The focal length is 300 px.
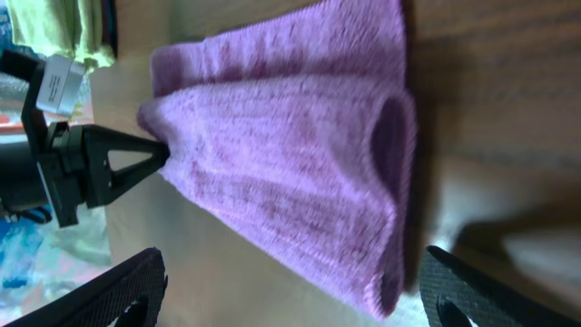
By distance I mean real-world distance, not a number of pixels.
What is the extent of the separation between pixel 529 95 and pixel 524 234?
0.038 meters

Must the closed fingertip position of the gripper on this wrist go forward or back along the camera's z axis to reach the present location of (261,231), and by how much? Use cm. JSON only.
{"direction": "forward", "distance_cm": 7.0}

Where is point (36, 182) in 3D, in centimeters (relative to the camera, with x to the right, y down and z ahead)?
(-20.0, 1.6, 23.2)

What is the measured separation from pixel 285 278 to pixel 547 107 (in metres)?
0.148

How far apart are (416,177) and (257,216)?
3.58 inches

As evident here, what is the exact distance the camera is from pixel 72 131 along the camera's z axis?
0.261 meters

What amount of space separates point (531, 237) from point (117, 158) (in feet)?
1.040

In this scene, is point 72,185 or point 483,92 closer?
point 483,92

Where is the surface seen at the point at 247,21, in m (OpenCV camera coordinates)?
(-0.024, -0.083, 0.173)

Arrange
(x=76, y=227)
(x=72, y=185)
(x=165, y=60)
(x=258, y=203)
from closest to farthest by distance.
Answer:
(x=258, y=203), (x=72, y=185), (x=165, y=60), (x=76, y=227)

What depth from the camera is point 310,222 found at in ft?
0.442

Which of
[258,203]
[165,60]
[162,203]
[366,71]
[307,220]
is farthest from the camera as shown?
[162,203]

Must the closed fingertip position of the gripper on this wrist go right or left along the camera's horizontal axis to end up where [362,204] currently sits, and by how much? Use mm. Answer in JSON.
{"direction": "right", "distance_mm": 29}

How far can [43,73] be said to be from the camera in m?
0.219

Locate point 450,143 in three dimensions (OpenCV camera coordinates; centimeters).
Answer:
(5.2, -0.6, 9.3)

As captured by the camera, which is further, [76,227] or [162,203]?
[76,227]

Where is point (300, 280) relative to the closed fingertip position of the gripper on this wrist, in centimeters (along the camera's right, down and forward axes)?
(0.7, 3.1, 7.0)

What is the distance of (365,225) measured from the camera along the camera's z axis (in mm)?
112

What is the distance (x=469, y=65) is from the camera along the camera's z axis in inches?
3.40

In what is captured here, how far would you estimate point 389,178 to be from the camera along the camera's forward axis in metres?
0.104

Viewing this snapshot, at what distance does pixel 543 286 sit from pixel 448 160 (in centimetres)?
4.1

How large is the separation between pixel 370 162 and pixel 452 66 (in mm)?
39

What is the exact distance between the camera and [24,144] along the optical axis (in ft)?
0.779

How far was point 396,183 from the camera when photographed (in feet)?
0.337

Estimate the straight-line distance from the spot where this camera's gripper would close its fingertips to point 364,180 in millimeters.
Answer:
41

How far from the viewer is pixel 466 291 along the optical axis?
0.234 ft

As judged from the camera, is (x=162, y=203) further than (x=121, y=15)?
No
